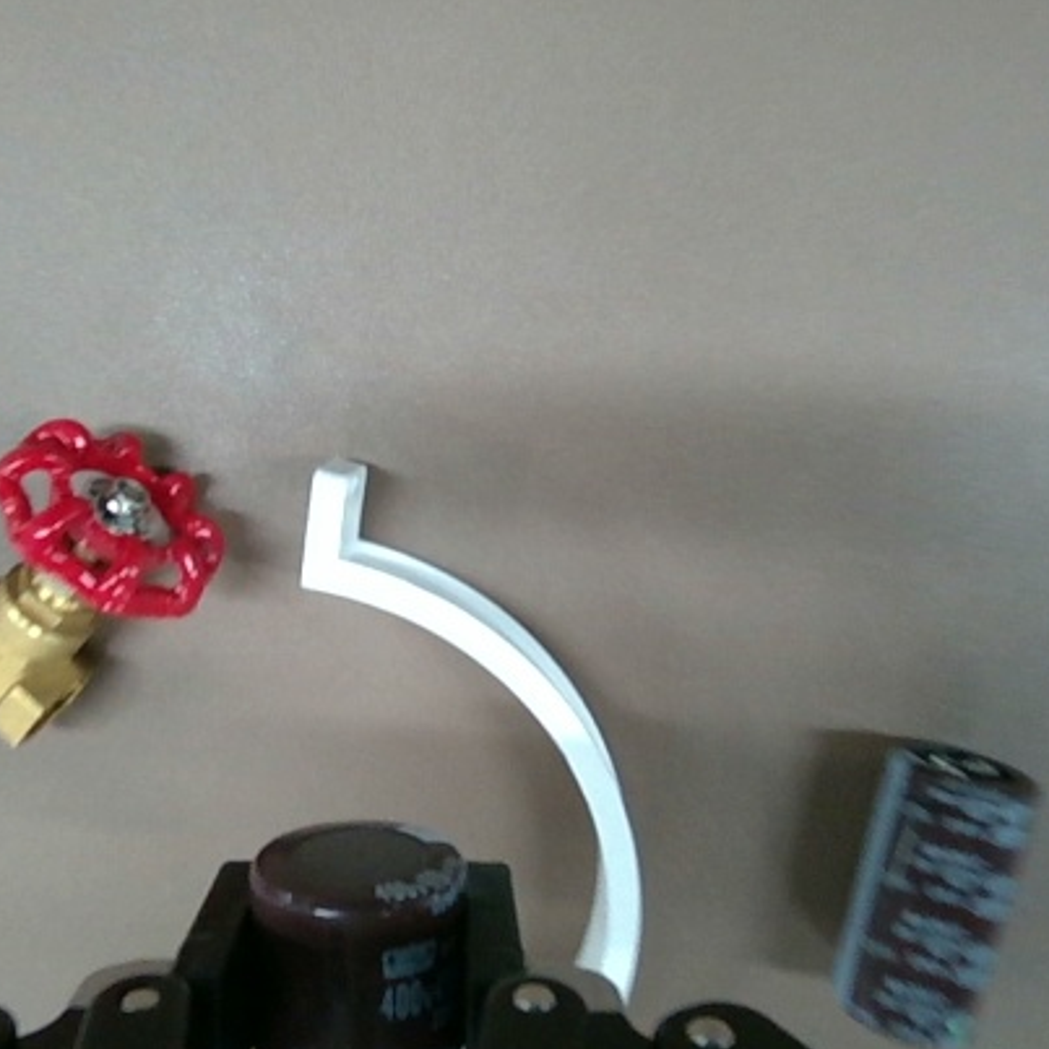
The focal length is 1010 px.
Input: Turn the image a quarter turn anticlockwise: which of the red-handled brass valve or the dark brown cylindrical capacitor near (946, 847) is then nearer the right-hand edge?
Output: the dark brown cylindrical capacitor
Input: If this photo were cropped to just its left half, would most of the dark brown cylindrical capacitor survive the crop?
Output: no
Input: To stop the dark brown cylindrical capacitor from being pushed sideways into the red-handled brass valve, which side of the dark brown cylindrical capacitor should a stopper go on, right or left, as the camera sees it?
Output: left
Input: If the photo is cropped starting at the lower edge, would the dark brown cylindrical capacitor be removed before the red-handled brass valve?
Output: yes
